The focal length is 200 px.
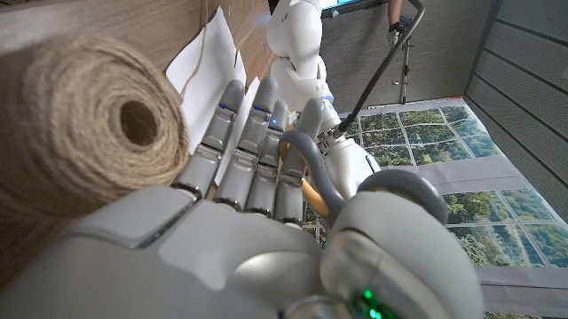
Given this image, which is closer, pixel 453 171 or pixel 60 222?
pixel 60 222

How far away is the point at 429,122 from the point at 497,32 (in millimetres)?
1379

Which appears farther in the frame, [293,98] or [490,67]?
[490,67]

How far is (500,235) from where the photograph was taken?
22.46 inches

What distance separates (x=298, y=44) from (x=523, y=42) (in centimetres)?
207.8

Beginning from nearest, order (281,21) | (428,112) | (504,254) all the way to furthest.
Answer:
(281,21) → (504,254) → (428,112)

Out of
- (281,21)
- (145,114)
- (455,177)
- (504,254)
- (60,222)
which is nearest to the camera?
(145,114)

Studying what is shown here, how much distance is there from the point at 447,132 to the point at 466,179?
27.6cm

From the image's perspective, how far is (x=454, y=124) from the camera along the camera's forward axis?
36.25 inches

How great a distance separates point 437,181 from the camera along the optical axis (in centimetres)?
75.2

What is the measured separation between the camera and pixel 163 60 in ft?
0.765

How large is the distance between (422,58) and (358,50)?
1.862 ft

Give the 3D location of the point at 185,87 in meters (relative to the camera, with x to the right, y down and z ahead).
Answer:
(-0.136, -0.098, 0.264)

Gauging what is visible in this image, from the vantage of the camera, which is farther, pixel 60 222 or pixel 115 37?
pixel 115 37

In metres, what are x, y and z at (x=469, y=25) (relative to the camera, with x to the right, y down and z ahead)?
(1.476, -1.062, 1.608)

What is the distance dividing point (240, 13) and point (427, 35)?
74.84 inches

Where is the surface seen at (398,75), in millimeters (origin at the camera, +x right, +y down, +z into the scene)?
(1046, -794, 1874)

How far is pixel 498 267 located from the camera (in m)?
0.528

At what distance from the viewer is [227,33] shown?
388 mm

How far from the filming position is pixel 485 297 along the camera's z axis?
502 millimetres

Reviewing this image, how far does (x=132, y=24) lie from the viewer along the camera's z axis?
0.648 ft

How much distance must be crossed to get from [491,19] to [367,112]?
145.9 centimetres

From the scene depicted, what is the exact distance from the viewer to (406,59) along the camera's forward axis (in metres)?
1.790
